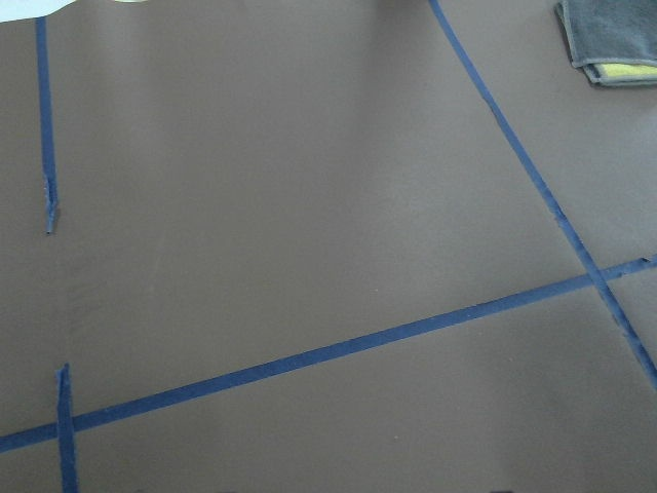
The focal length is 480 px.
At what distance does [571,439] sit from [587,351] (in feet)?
0.214

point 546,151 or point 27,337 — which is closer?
point 27,337

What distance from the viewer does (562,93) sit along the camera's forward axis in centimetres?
46.4

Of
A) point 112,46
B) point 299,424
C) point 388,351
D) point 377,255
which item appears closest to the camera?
point 299,424

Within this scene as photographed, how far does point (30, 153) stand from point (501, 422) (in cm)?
42.3

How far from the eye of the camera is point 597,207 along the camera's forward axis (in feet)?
1.334

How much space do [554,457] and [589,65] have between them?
379 millimetres

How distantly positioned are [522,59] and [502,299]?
0.267 m

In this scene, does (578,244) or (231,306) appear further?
(578,244)

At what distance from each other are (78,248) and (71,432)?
13.4 cm

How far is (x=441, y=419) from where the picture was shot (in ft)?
1.057

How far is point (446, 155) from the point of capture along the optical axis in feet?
1.385

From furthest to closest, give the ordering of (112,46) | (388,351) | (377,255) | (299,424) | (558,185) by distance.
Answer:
(112,46)
(558,185)
(377,255)
(388,351)
(299,424)

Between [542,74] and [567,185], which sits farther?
[542,74]

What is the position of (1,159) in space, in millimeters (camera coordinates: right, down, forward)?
(-271, -74, 394)

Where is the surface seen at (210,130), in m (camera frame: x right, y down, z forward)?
(-0.104, -0.104, 0.419)

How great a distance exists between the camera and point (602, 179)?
0.420 metres

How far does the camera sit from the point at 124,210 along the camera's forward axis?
14.93 inches

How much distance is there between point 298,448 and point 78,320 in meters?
0.178

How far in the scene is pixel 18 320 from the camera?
1.099 feet

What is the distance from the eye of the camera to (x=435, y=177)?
16.19 inches

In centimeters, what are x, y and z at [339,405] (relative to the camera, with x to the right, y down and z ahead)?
(0.7, 10.5, 32.2)

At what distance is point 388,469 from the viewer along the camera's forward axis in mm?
306
